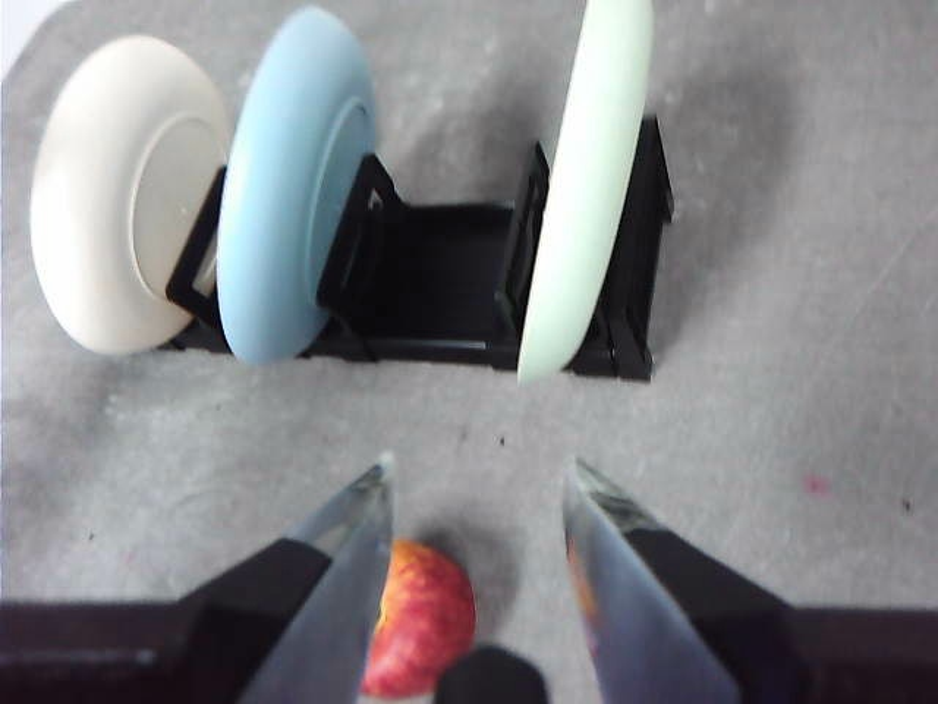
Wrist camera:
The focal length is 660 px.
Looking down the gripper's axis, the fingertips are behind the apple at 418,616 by 113 mm.
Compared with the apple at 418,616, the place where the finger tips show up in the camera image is higher.
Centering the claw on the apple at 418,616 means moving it 27 mm left and 142 mm down.
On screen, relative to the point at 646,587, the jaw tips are higher.
